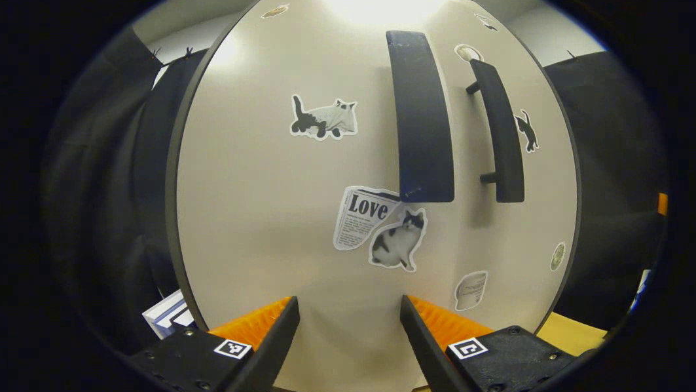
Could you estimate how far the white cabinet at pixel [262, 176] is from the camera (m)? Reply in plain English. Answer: I'd estimate 0.140 meters.
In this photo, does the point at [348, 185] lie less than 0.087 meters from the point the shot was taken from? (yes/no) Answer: No.
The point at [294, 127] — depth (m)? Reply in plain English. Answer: About 0.142 meters from the camera.
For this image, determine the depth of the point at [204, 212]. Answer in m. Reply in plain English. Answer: I'd estimate 0.139 meters.
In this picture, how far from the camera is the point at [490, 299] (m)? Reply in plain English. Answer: It's about 0.139 meters away.
